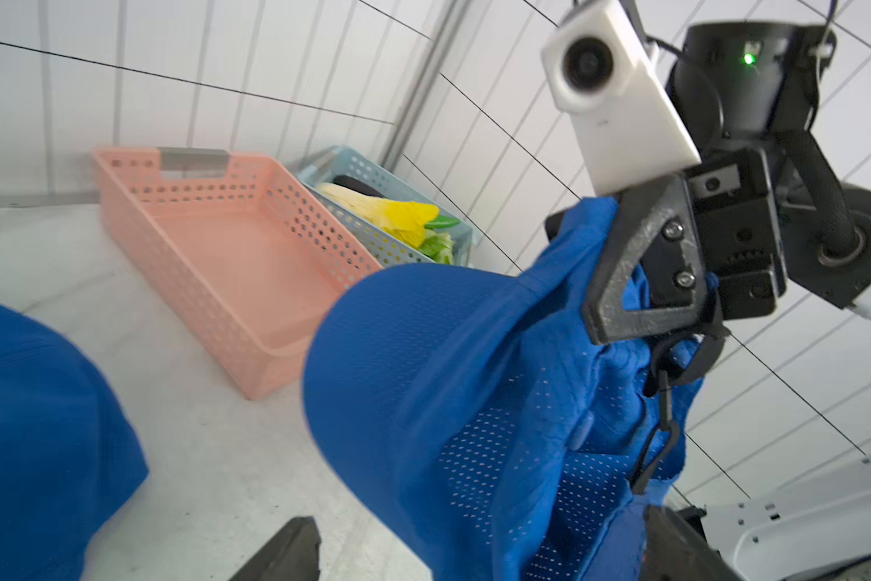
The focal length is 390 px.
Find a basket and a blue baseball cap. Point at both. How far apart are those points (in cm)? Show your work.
Basket: at (231, 239), depth ≈ 51.3 cm
Blue baseball cap: at (16, 453), depth ≈ 22.0 cm
Gap across the image ≈ 17.2 cm
Depth gap = 51.3 − 22.0 = 29.3 cm
Distance = √(gap across the image² + depth gap²) = √(17.2² + 29.3²) = 34.0 cm
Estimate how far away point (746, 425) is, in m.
0.616
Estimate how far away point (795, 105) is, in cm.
18.7
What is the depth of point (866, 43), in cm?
45.1
